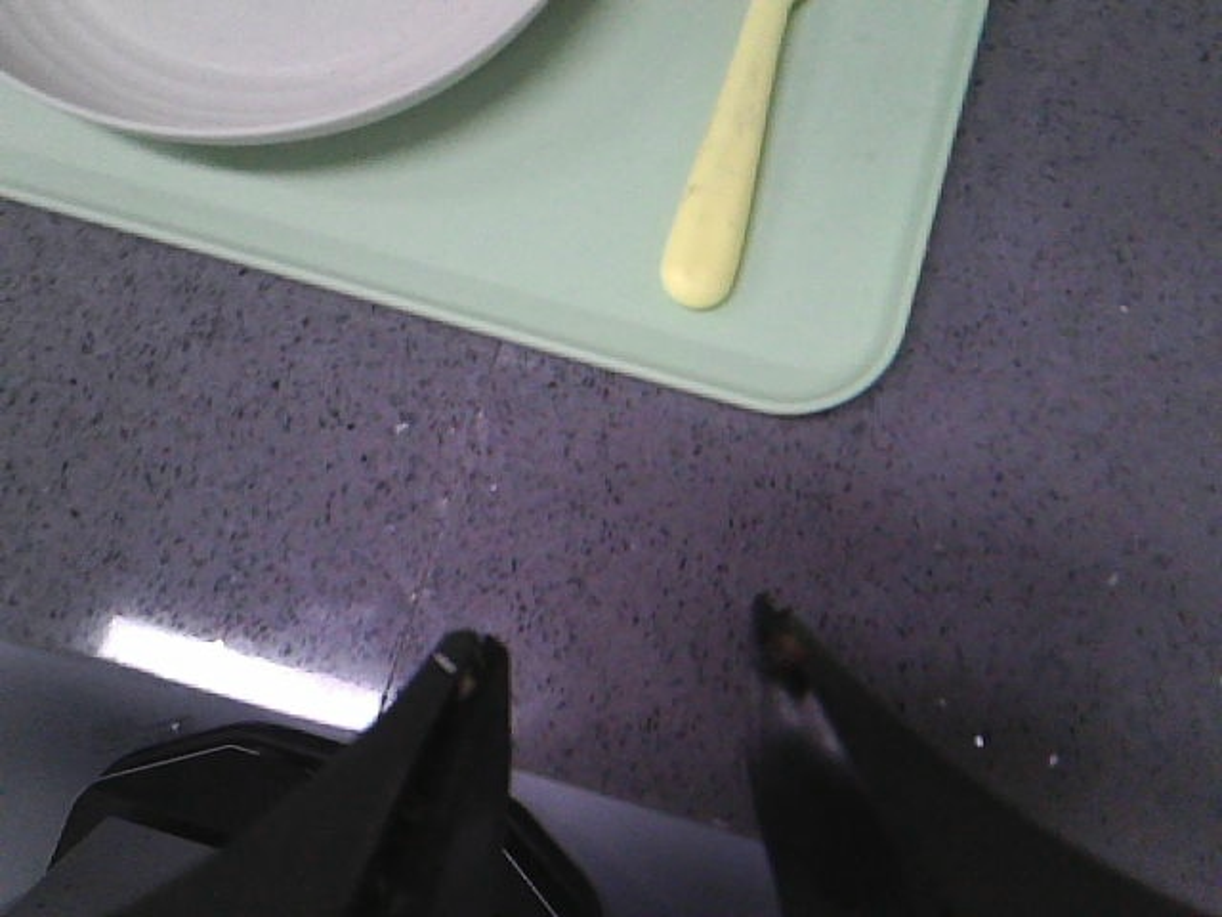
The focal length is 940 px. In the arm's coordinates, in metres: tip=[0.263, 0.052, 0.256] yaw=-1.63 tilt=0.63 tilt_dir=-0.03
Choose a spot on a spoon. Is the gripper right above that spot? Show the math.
Spoon: at (701, 256)
Spot straight below the gripper: (638, 694)
Offset right in the picture ≈ 0.021 m
Offset up in the picture ≈ 0.123 m
Picture right, in the arm's axes = (cos(yaw), sin(yaw)) = (cos(-1.63), sin(-1.63)) = (-0.059, -0.998)
Picture up, in the arm's axes = (-sin(yaw), cos(yaw)) = (0.998, -0.059)
Move = offset right * picture right + offset up * picture up = 0.021 * (-0.059, -0.998) + 0.123 * (0.998, -0.059) = (0.122, -0.028) m
Goal = tip + move = (0.263, 0.052) + (0.122, -0.028) = (0.385, 0.024) m
Distance to move = sqrt(0.122^2 + (-0.028)^2) = 0.125 m
Lined up (within 0.02 m)? 0.125 >= 0.02, so no
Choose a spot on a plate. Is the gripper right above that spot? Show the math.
Plate: at (197, 71)
Spot straight below the gripper: (638, 694)
Offset right in the picture ≈ -0.132 m
Offset up in the picture ≈ 0.189 m
Picture right, in the arm's axes = (cos(yaw), sin(yaw)) = (cos(-1.63), sin(-1.63)) = (-0.059, -0.998)
Picture up, in the arm's axes = (-sin(yaw), cos(yaw)) = (0.998, -0.059)
Move = offset right * picture right + offset up * picture up = -0.132 * (-0.059, -0.998) + 0.189 * (0.998, -0.059) = (0.196, 0.121) m
Goal = tip + move = (0.263, 0.052) + (0.196, 0.121) = (0.459, 0.173) m
Distance to move = sqrt(0.196^2 + 0.121^2) = 0.230 m
Lined up (within 0.02 m)? 0.230 >= 0.02, so no
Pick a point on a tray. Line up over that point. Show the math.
Tray: at (506, 209)
Spot straight below the gripper: (638, 694)
Offset right in the picture ≈ -0.038 m
Offset up in the picture ≈ 0.144 m
Picture right, in the arm's axes = (cos(yaw), sin(yaw)) = (cos(-1.63), sin(-1.63)) = (-0.059, -0.998)
Picture up, in the arm's axes = (-sin(yaw), cos(yaw)) = (0.998, -0.059)
Move = offset right * picture right + offset up * picture up = -0.038 * (-0.059, -0.998) + 0.144 * (0.998, -0.059) = (0.146, 0.029) m
Goal = tip + move = (0.263, 0.052) + (0.146, 0.029) = (0.409, 0.081) m
Distance to move = sqrt(0.146^2 + 0.029^2) = 0.149 m
Lined up already (within 0.02 m)? 0.149 >= 0.02, so no
